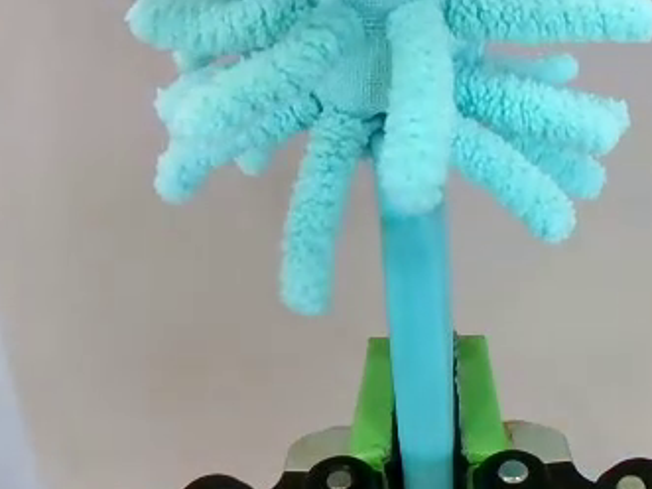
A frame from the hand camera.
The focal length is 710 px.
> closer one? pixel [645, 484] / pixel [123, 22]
pixel [645, 484]
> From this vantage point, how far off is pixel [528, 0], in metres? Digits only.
0.090
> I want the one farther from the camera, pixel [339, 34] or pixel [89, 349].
pixel [89, 349]
